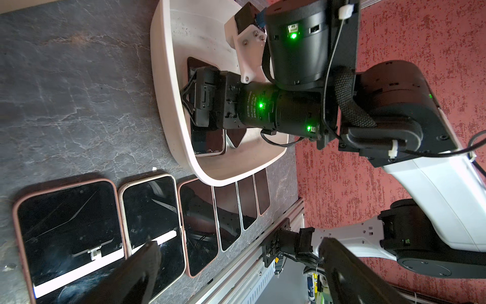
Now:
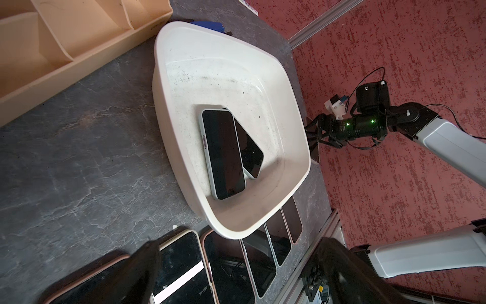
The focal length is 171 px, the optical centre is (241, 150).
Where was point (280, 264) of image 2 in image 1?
[245, 228]
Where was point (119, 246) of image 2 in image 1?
[98, 170]
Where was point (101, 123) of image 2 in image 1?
[93, 48]
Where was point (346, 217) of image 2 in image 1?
[309, 206]
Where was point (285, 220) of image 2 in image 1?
[256, 194]
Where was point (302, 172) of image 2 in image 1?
[279, 152]
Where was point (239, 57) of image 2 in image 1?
hidden
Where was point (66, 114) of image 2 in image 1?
[58, 26]
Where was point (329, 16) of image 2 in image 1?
hidden
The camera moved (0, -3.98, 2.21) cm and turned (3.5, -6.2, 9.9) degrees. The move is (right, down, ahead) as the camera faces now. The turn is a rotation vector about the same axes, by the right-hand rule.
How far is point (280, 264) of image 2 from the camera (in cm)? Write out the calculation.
Match in image 1: (245, 228)
Lens distortion: small, but non-square pixels can throw off triangulation
Depth ~ 37.2 cm
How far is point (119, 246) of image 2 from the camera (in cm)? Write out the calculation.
Match in image 1: (98, 170)
Lens distortion: small, but non-square pixels can throw off triangulation
Depth ~ 18.9 cm
